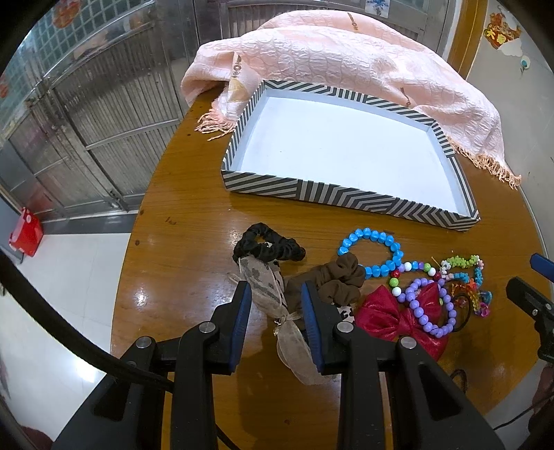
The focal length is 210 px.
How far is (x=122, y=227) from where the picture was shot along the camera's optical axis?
1140 mm

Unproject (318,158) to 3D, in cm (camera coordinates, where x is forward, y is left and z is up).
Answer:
(25.7, -5.2, 9.5)

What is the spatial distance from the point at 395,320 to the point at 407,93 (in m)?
0.436

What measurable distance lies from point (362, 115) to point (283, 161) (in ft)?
0.620

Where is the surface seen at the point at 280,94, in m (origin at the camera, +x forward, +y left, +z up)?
(0.317, -0.006, 0.241)

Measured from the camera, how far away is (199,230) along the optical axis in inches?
8.39

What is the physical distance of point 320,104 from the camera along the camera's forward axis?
12.45 inches

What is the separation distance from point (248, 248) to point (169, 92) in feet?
2.462

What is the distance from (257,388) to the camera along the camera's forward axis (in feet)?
0.474

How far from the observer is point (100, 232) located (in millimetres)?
1120

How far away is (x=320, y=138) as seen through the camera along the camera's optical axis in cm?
27.4

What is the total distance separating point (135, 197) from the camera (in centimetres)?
108.8

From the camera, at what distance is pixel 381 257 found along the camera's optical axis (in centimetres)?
20.0

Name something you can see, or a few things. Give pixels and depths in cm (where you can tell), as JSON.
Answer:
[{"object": "black scrunchie", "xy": [268, 248], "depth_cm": 16.4}, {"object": "sheer beige bow", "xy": [267, 287], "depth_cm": 15.6}, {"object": "striped tray", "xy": [312, 192], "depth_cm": 20.9}, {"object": "purple bead bracelet", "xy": [428, 312]}, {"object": "red bow", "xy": [381, 317], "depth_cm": 15.6}, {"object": "blue bead bracelet", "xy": [372, 251]}]

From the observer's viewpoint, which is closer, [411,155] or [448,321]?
[448,321]

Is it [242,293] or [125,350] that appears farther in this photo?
[125,350]

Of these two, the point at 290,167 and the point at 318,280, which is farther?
the point at 290,167

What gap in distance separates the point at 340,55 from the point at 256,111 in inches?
7.21
